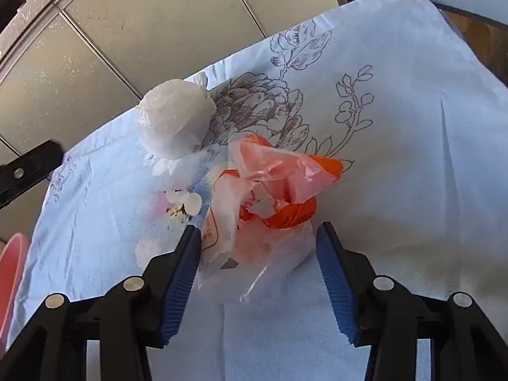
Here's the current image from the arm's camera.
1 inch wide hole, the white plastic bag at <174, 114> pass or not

no

